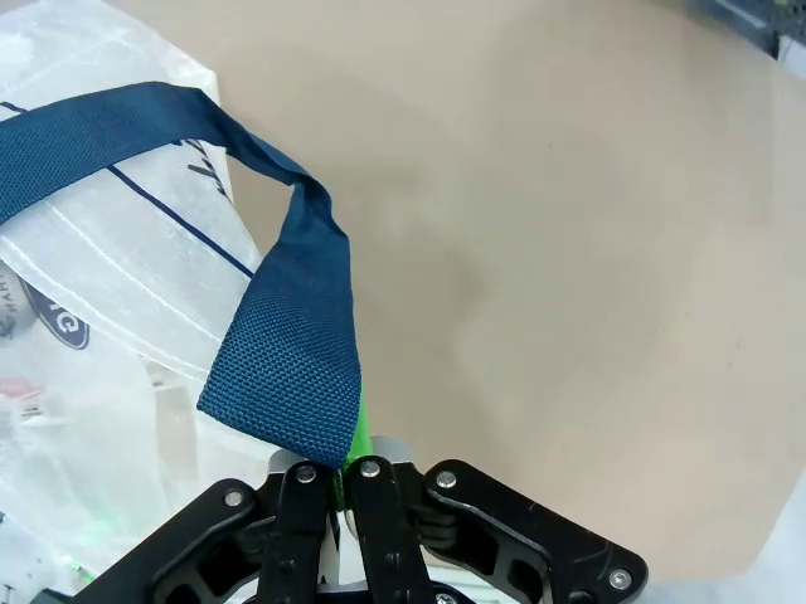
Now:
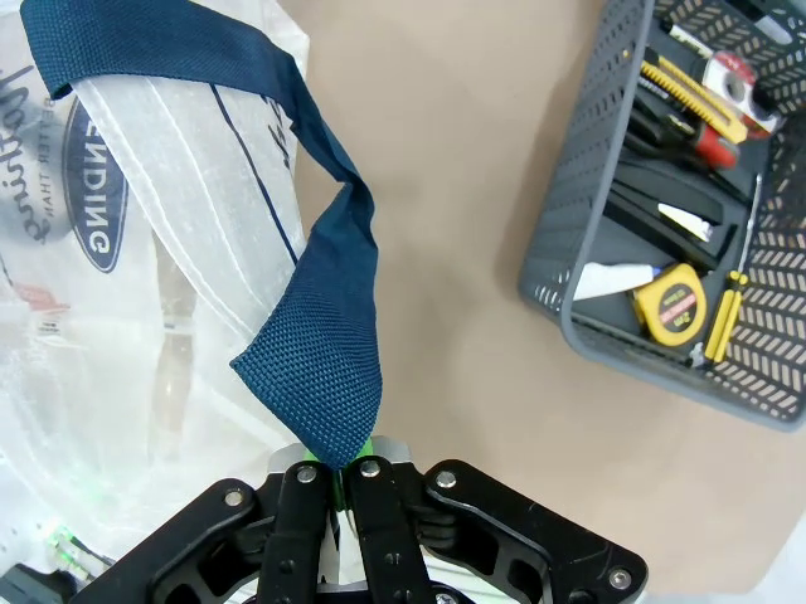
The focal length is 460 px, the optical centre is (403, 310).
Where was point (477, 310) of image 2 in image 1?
[423, 335]
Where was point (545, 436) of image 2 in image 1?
[501, 445]
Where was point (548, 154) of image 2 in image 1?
[478, 181]
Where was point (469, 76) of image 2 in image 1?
[397, 114]
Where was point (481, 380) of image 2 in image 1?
[434, 399]
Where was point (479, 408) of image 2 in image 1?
[435, 424]
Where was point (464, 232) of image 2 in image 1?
[403, 264]
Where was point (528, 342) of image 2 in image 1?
[474, 361]
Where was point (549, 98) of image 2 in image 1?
[476, 126]
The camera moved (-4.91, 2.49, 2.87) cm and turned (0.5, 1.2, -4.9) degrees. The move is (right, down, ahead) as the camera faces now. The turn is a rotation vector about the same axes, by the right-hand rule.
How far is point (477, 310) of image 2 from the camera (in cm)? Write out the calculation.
In image 1: (423, 335)
Lens distortion: small
With the camera's turn undone = (423, 335) rotated by (-0.5, -1.2, 4.9) degrees = (411, 340)
Parallax in x = 411 - 477 = -66 px
Pixels from centre = 411 - 403 = 8 px
Depth = (focal length · move right - pixels from centre · move ahead) / parallax = (460 · (-4.91) - 8 · 2.87) / (-66) = (-2258.6 - 22.96) / (-66) = -2281.56 / (-66) = 34.6 cm
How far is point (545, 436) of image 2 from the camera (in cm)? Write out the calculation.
In image 1: (501, 445)
Lens distortion: too large to triangulate
Estimated depth ≈ 35.1 cm
